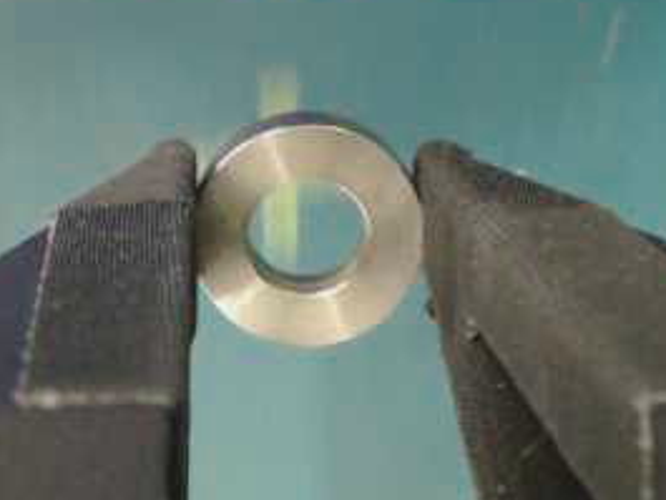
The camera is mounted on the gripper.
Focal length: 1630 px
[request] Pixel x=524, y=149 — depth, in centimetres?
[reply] It's roughly 25.2 cm from the lens.
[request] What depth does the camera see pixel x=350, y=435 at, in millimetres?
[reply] That's 267 mm.
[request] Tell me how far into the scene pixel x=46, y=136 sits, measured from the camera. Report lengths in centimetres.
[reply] Estimated at 24.1 cm.
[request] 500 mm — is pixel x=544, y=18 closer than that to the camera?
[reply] Yes
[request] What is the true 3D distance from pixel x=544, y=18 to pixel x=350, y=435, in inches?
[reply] The distance is about 2.9 in.
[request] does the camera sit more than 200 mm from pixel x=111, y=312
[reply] No
